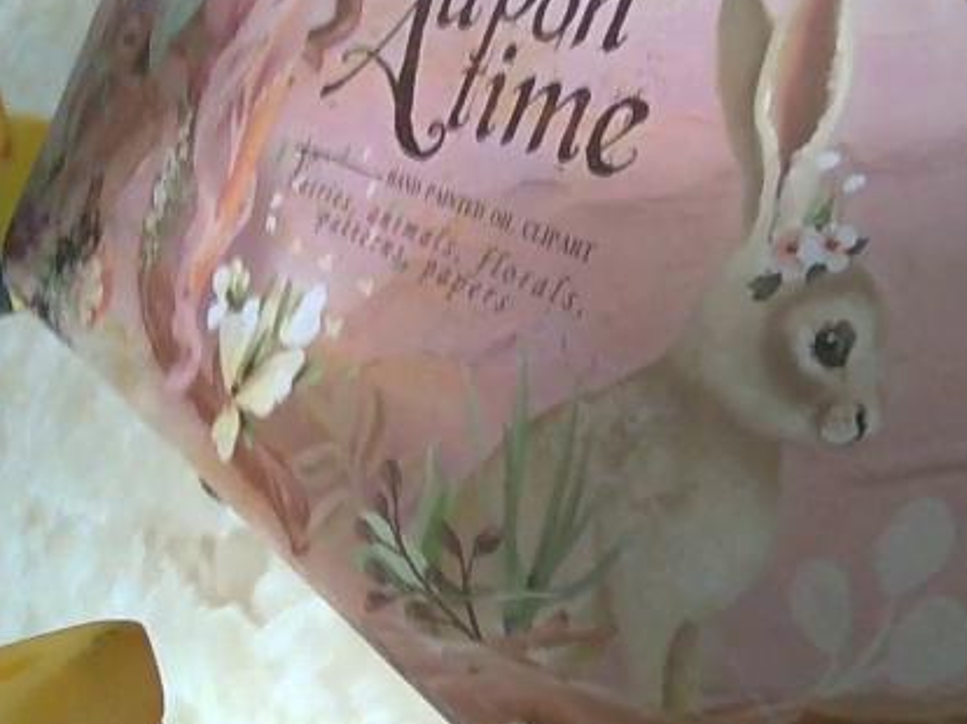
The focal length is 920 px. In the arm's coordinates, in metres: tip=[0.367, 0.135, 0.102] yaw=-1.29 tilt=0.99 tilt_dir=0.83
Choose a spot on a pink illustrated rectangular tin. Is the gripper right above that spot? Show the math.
Pink illustrated rectangular tin: at (655, 199)
Going straight down, the gripper lands at: (615, 666)
Gap right in the picture ≈ 0.008 m
Gap up in the picture ≈ 0.050 m
Picture right, in the arm's axes = (cos(yaw), sin(yaw)) = (cos(-1.29), sin(-1.29)) = (0.277, -0.961)
Picture up, in the arm's axes = (-sin(yaw), cos(yaw)) = (0.961, 0.277)
Move = gap right * picture right + gap up * picture up = 0.008 * (0.277, -0.961) + 0.050 * (0.961, 0.277) = (0.050, 0.006) m
Target = tip + move = (0.367, 0.135) + (0.050, 0.006) = (0.417, 0.141) m
Length of the move = sqrt(0.050^2 + 0.006^2) = 0.050 m
Lined up (within 0.02 m)? 0.050 >= 0.02, so no
